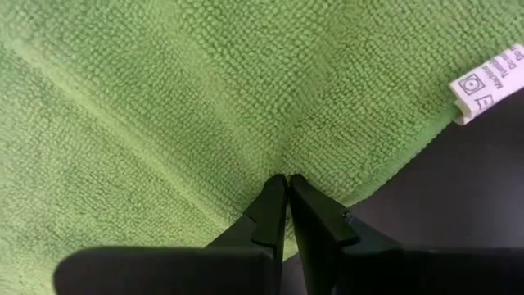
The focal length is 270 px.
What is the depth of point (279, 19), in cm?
8.3
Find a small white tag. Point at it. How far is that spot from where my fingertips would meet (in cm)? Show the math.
Where the fingertips would meet: pixel (288, 196), depth ≈ 11.0 cm
Small white tag: pixel (485, 82), depth ≈ 8.3 cm
Ahead = object depth - fingertip depth = 8.3 - 11.0 = -2.7 cm
Right of the fingertips ≈ 6.0 cm
Down from the fingertips ≈ -4.0 cm
Total distance = √(ahead² + right² + down²) = √((-2.7)² + 6.0² + (-4.0)²) = 7.7 cm
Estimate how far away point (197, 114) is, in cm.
9.8
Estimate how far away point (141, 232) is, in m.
0.116
